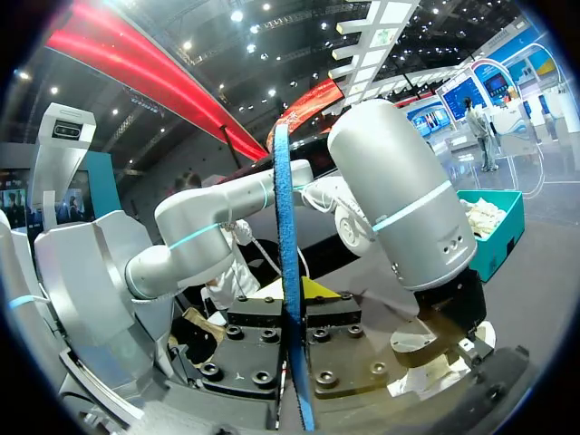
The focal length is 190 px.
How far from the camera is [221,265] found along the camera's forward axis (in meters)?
0.34

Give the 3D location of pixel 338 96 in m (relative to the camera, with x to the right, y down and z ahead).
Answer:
(1.584, -4.013, 5.913)

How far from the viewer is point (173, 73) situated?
3.44 meters

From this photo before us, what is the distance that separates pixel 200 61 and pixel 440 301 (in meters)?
6.26

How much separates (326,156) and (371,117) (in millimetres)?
2600

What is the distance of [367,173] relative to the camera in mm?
156

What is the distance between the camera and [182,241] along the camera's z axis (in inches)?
12.01

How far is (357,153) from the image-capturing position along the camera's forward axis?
0.522 feet

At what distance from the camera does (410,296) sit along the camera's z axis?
0.48m

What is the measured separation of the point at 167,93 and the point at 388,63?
7.90 metres

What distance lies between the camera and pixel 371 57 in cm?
507.2

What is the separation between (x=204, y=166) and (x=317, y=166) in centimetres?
513.2

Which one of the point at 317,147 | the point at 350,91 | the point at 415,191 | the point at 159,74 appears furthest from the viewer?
the point at 350,91

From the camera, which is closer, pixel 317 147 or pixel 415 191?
pixel 415 191

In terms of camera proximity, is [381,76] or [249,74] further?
[381,76]

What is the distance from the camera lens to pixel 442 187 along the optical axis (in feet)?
0.41

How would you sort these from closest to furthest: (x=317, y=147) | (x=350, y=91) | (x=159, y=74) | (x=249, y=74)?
(x=317, y=147), (x=159, y=74), (x=249, y=74), (x=350, y=91)

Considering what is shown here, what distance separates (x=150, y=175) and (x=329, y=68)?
25.903 feet

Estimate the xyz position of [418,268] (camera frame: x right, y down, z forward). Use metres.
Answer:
(0.104, 0.050, 0.132)

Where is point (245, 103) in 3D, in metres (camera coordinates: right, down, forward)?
(-1.757, -3.769, 6.018)

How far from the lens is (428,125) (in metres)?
5.56

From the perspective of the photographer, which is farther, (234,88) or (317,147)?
(234,88)

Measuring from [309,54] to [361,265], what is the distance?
668.5 cm
